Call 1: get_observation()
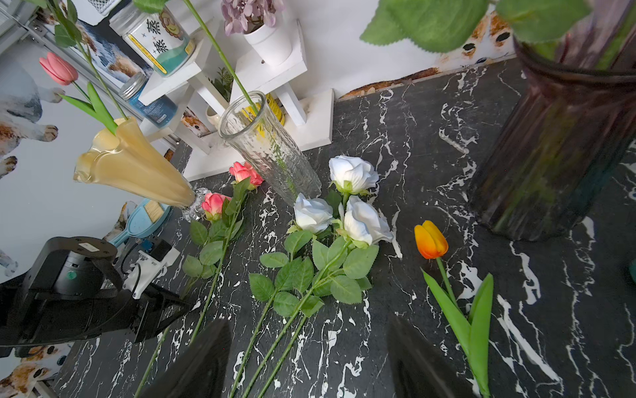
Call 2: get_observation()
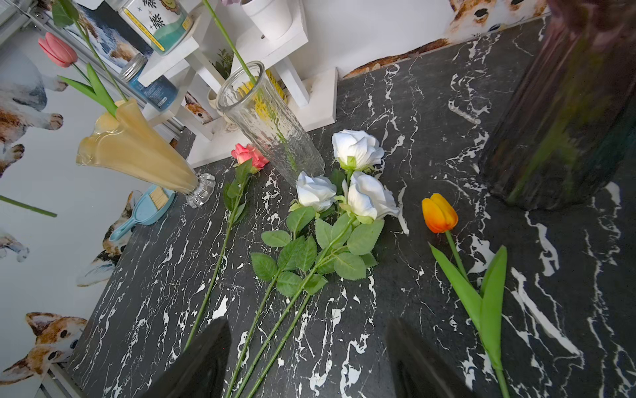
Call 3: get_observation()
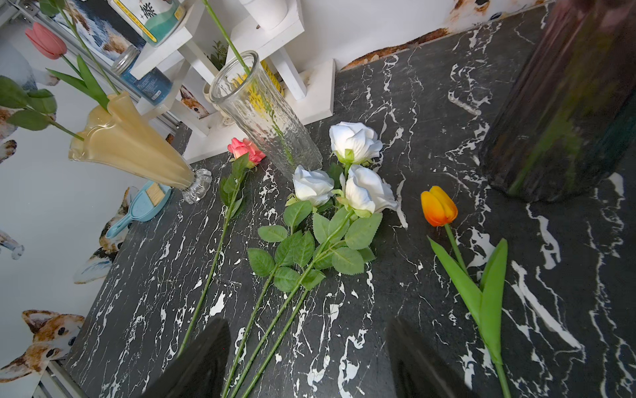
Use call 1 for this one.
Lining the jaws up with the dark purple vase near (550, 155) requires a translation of 19 cm right and 4 cm up.
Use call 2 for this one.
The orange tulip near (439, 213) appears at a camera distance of 26 cm.
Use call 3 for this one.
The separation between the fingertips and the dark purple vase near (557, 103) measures 23 cm.
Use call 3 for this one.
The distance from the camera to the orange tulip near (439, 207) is 26 cm.
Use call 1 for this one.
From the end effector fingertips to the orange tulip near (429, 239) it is 24 cm.
